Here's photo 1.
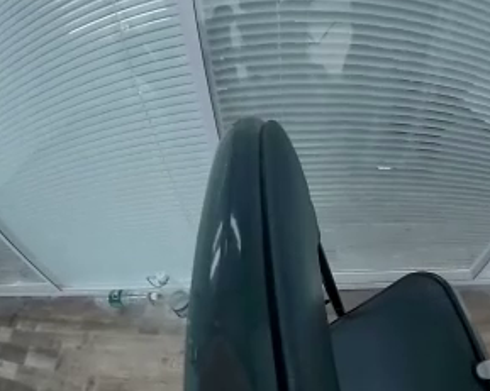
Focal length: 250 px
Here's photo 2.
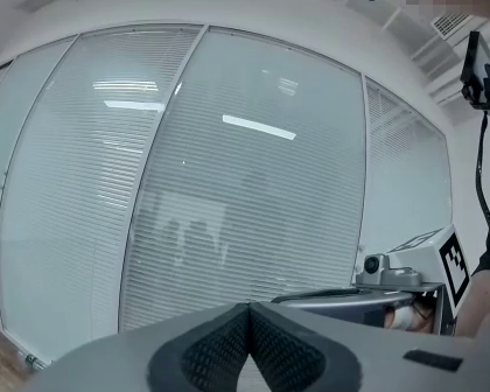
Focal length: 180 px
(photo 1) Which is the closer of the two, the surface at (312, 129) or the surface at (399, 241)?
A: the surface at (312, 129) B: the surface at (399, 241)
A
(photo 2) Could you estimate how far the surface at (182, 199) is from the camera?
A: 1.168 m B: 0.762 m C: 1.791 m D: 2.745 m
B
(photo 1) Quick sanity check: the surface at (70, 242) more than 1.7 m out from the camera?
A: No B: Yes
A
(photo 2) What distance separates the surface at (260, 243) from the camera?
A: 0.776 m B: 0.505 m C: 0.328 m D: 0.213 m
A
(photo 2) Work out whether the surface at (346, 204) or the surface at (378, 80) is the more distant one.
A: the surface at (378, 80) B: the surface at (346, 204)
A
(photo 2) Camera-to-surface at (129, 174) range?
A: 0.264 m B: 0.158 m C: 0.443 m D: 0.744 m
D
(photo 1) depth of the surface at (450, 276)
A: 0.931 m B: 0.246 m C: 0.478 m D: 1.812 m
A
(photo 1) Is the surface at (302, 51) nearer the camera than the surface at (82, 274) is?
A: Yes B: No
A
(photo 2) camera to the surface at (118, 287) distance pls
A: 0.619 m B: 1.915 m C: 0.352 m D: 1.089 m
A
